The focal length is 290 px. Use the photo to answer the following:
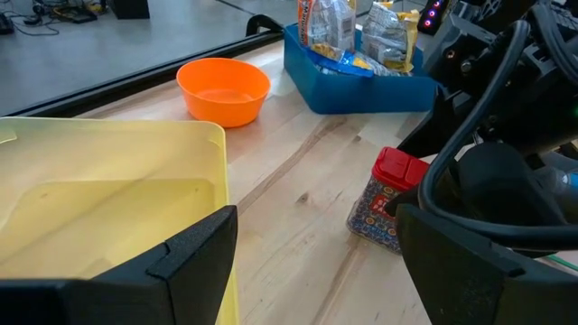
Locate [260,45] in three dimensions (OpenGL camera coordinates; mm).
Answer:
(-62, 242, -587)

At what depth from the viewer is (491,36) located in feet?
0.580

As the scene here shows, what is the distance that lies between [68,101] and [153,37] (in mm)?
2501

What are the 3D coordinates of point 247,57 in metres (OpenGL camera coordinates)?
(-0.083, 0.201, -0.541)

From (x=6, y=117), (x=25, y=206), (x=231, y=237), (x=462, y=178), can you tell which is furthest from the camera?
(x=25, y=206)

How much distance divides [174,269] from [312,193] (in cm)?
26.5

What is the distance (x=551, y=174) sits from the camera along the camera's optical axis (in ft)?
1.083

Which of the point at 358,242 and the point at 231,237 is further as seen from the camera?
the point at 358,242

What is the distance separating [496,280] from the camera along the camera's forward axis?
61 millimetres

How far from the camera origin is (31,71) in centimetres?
178.3

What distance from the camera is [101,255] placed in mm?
231

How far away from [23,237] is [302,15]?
0.456m

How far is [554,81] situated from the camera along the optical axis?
16.3cm

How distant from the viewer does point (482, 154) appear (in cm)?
15.9

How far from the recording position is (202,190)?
29.7 cm

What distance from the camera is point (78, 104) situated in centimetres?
34.1

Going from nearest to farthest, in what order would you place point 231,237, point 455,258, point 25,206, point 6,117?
point 455,258
point 231,237
point 6,117
point 25,206

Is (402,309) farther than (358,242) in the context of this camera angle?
No

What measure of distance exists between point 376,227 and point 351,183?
0.077 metres

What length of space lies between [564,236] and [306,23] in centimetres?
46.8

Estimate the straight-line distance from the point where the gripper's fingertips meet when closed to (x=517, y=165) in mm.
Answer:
111

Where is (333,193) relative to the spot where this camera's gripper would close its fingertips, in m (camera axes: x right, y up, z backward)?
(0.037, -0.012, -0.218)

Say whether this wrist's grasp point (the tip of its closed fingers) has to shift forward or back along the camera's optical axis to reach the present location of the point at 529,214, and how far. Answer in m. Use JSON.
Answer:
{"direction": "forward", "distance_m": 0.031}

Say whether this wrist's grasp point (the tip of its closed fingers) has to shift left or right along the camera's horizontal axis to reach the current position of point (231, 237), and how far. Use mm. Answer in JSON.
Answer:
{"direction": "left", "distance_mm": 30}

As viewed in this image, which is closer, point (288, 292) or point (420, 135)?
point (288, 292)

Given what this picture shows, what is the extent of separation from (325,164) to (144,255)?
0.996 feet

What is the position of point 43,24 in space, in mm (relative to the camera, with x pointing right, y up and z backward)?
(-1930, 1098, -2258)
